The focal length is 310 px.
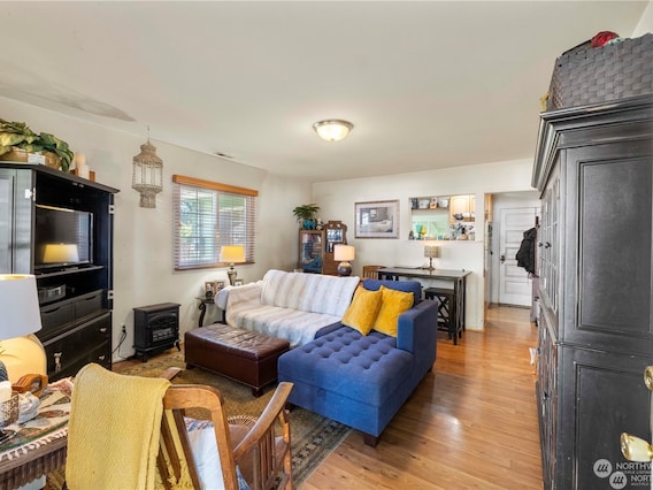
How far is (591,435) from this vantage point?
1064mm

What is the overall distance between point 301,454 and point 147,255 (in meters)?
2.76

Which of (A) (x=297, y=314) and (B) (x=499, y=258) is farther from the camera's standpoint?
(B) (x=499, y=258)

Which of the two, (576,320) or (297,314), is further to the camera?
(297,314)

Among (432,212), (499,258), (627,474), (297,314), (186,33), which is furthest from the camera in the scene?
(499,258)

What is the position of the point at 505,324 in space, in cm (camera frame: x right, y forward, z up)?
(281, 502, -126)

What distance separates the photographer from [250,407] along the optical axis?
7.98ft

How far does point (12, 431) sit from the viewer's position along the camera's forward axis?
1009 mm

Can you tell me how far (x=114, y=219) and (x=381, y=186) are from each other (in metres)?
4.03

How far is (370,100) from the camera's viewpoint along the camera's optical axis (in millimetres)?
2486

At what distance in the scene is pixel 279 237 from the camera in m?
5.47

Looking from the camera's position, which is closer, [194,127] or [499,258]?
[194,127]

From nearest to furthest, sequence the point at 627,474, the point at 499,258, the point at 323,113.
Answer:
the point at 627,474 < the point at 323,113 < the point at 499,258

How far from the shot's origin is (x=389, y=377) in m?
2.09

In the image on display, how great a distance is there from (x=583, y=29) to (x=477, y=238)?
11.1ft

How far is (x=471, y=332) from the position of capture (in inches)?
182

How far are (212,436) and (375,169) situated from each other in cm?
456

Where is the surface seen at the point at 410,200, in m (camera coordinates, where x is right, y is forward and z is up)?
(1.41, 5.31, 0.74)

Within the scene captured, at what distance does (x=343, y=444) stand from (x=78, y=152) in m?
3.42

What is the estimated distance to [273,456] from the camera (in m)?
1.21

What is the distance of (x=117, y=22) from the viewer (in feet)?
5.11

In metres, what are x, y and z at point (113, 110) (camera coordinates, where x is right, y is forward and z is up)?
(-1.87, 2.68, 1.17)

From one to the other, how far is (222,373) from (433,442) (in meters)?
1.83
